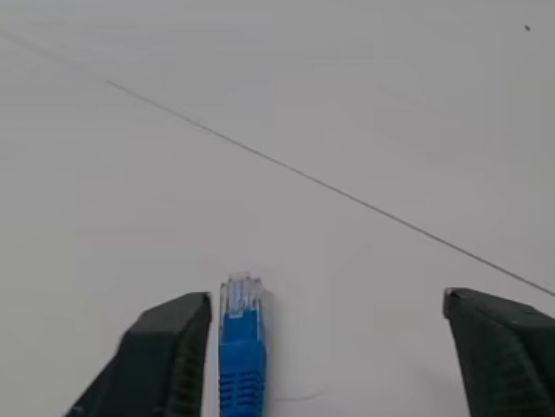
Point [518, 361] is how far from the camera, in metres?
~0.072 metres
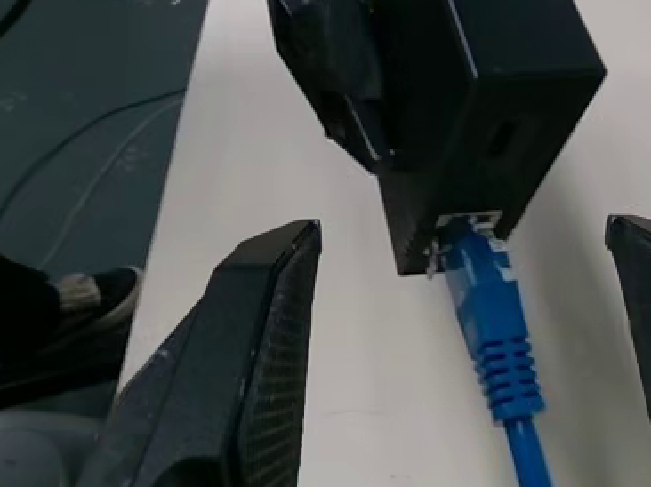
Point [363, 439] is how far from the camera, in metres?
~0.227 metres
